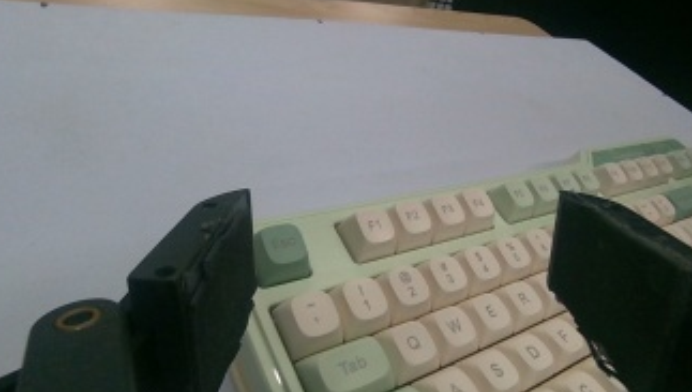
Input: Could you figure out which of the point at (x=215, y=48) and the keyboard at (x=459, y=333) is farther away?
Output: The point at (x=215, y=48) is the more distant one.
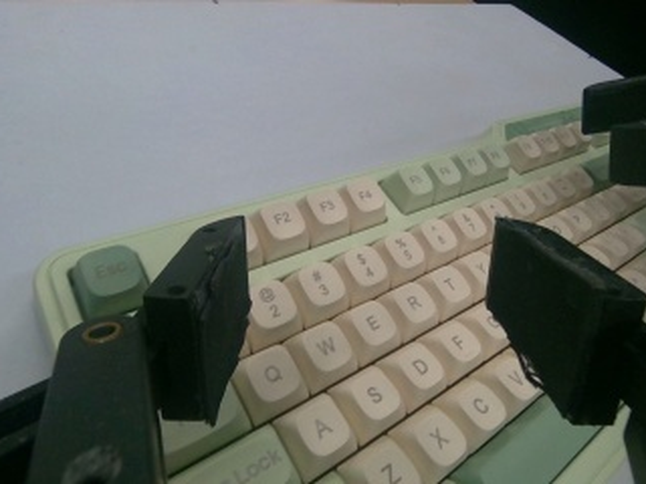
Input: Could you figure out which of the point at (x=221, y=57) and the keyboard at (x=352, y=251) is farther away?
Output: The point at (x=221, y=57) is the more distant one.
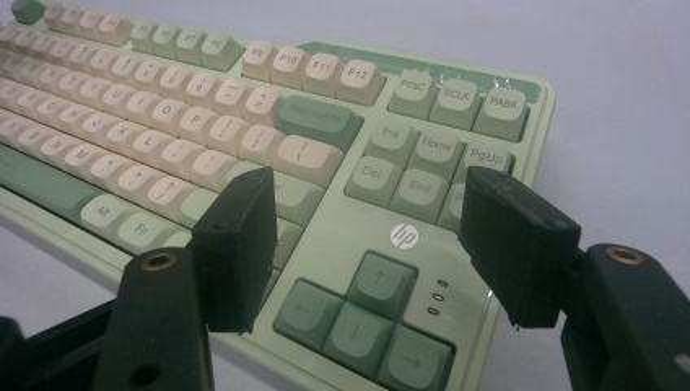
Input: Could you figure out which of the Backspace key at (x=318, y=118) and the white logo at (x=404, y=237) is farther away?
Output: The Backspace key is the more distant one.
